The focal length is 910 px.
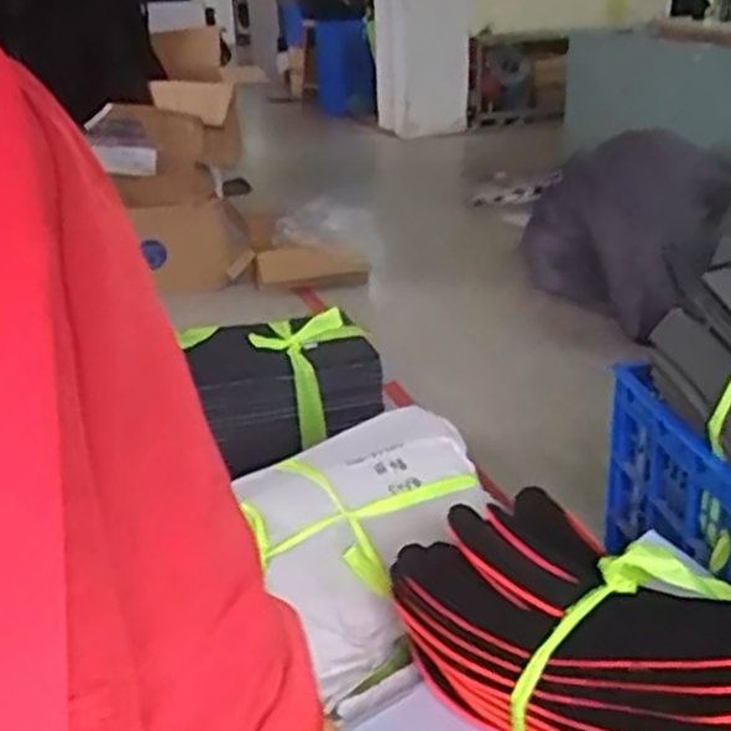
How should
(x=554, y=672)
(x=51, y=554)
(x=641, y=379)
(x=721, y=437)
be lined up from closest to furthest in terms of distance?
(x=51, y=554) → (x=554, y=672) → (x=721, y=437) → (x=641, y=379)

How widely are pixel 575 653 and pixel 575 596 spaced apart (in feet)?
0.30

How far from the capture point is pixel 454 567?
41.01 inches

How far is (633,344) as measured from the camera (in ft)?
8.01

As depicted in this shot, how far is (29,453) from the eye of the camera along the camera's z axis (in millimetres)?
158

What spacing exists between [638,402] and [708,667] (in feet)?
2.10

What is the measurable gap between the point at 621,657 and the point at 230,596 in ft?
2.62

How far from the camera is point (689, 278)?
7.480 ft

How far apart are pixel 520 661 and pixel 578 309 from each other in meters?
1.81

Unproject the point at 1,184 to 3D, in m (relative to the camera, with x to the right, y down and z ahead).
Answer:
(-0.064, -0.032, 0.163)

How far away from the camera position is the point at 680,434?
51.89 inches

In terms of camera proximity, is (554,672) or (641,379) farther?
(641,379)

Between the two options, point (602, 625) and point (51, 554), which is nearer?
point (51, 554)

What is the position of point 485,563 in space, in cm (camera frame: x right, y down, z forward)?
(13.9, 22.9, 104.0)

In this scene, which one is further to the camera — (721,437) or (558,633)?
(721,437)

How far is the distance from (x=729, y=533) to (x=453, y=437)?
0.41m

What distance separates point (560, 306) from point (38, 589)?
2.67 meters

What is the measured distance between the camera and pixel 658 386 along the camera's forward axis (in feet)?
4.46

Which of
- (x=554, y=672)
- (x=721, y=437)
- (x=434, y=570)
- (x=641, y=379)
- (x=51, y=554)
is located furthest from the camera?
(x=641, y=379)

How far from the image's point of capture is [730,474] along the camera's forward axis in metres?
1.19

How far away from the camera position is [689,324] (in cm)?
128.7

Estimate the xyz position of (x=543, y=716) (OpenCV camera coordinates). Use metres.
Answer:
(0.183, 0.361, 0.917)

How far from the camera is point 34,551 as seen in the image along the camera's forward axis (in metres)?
0.15
